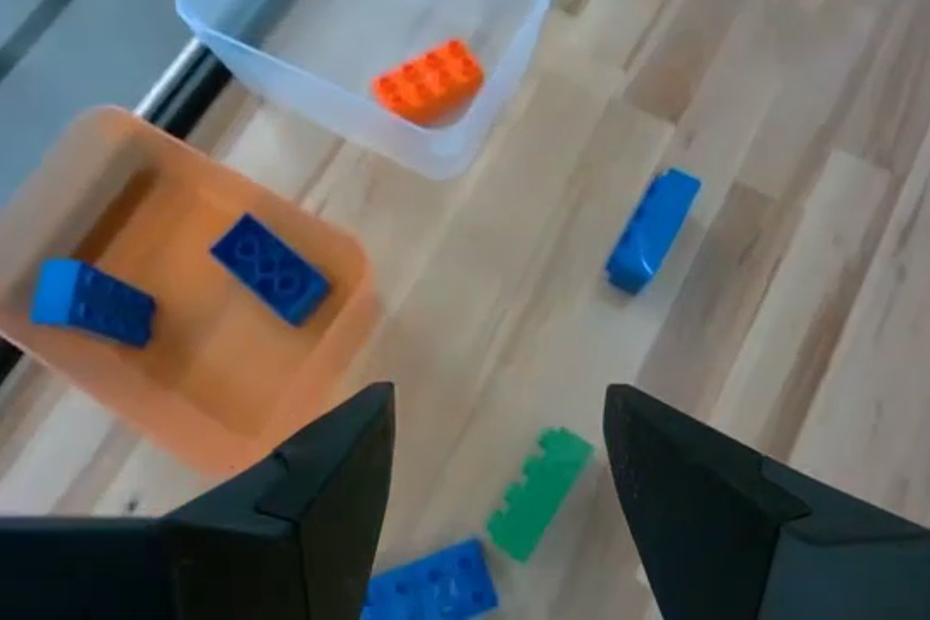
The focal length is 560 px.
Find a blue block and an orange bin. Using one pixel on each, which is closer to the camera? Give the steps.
Blue block: at (658, 216), depth ≈ 29.8 cm
Orange bin: at (128, 204), depth ≈ 34.3 cm
Depths: 29.8 < 34.3
Answer: blue block
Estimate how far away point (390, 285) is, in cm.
33.2
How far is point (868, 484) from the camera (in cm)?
28.9
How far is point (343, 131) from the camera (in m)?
0.348
